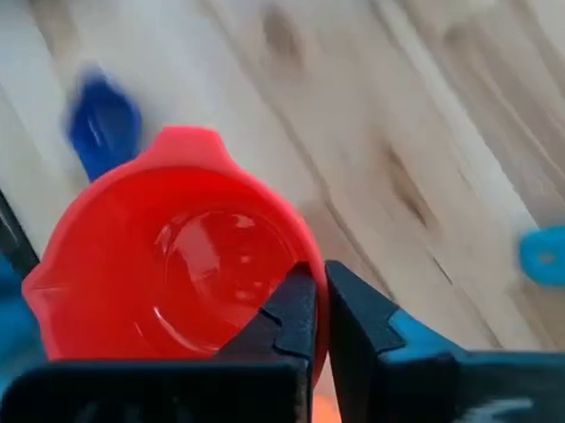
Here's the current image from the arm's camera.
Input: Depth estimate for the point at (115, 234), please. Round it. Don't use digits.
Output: five inches
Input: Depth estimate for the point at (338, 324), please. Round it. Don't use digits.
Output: three inches
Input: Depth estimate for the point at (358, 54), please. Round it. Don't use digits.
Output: nine inches
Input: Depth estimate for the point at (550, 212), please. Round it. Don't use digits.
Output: eight inches
